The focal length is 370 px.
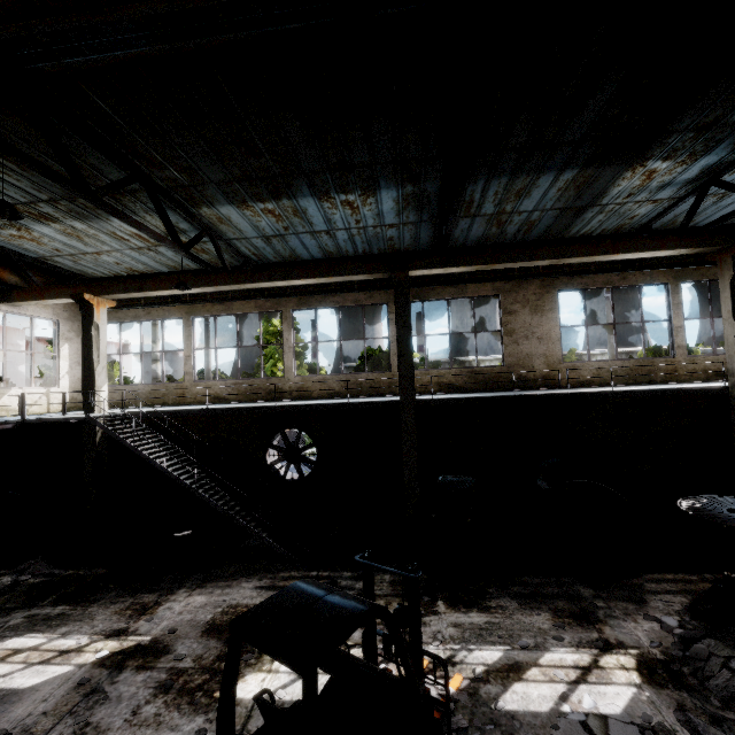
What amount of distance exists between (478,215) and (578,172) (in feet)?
9.12

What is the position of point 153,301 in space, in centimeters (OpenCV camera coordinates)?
(-860, -265, 1475)

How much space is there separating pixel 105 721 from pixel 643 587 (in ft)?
32.5

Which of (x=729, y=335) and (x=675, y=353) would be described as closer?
(x=729, y=335)

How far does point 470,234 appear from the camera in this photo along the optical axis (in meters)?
12.6

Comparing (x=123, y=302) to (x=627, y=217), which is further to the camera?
(x=123, y=302)

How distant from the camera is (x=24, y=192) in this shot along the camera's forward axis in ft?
29.4

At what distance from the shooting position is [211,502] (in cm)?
958

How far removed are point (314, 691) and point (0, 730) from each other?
563cm

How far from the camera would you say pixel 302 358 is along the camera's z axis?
3186 cm

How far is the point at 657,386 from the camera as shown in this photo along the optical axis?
1170cm

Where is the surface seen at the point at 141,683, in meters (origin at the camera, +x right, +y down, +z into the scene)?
(-3.58, 5.01, 5.82)

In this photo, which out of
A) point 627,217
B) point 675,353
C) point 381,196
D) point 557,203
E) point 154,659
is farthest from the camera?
point 675,353

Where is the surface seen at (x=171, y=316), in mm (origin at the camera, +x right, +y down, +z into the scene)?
(-7855, -2050, 14742)

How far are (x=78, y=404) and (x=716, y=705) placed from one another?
19333 mm

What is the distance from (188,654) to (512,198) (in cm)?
1273

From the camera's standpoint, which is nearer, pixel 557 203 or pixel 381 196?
pixel 381 196

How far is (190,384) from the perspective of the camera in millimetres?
14539

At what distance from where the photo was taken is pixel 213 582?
880cm

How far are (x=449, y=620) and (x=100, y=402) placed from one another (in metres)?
11.8

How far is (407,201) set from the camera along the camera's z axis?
33.6ft

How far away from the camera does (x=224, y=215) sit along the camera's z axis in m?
10.5

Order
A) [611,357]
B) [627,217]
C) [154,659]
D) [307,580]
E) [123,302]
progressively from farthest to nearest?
[611,357]
[123,302]
[627,217]
[154,659]
[307,580]
